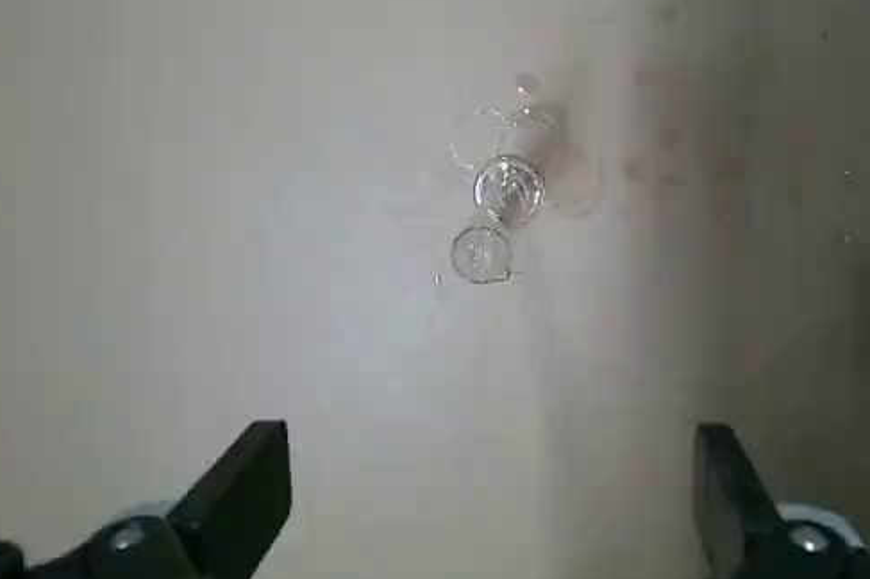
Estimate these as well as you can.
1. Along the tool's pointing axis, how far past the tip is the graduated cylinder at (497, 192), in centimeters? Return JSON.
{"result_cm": 43.7}
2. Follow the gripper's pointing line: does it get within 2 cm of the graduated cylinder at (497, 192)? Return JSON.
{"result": false}
